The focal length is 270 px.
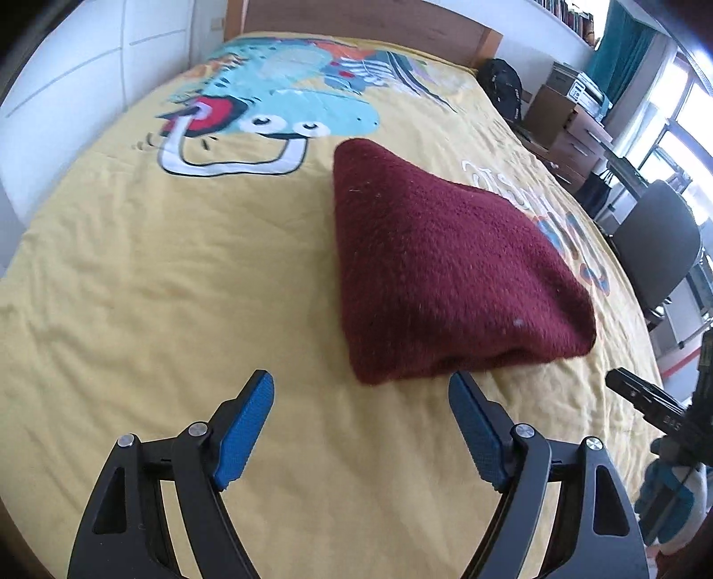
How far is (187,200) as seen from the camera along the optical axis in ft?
0.963

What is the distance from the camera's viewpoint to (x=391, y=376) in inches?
8.11

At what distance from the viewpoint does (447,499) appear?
184mm

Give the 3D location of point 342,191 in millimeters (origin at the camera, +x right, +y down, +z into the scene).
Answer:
(-16, -121, 289)

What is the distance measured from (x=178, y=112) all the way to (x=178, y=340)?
0.597 meters

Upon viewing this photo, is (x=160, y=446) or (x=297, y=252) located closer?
(x=160, y=446)

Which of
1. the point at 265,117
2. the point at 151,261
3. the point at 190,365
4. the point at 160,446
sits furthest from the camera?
the point at 265,117

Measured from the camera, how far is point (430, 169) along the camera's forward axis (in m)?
0.430

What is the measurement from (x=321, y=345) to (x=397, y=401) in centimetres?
8.3

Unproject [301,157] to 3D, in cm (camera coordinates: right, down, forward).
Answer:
(-8.5, -21.8, 37.4)

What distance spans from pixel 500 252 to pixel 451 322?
0.393ft

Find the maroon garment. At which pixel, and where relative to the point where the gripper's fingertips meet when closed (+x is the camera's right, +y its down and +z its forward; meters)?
[446, 267], offset (0.073, -0.061, 0.085)

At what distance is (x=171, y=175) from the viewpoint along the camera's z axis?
31.2 centimetres

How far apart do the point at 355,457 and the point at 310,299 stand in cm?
14.8

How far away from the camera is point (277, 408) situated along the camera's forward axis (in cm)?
20.2

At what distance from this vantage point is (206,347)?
8.36 inches

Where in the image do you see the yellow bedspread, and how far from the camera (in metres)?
(156,290), 0.224 metres

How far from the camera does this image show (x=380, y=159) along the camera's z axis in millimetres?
284

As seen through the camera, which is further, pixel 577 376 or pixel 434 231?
pixel 577 376
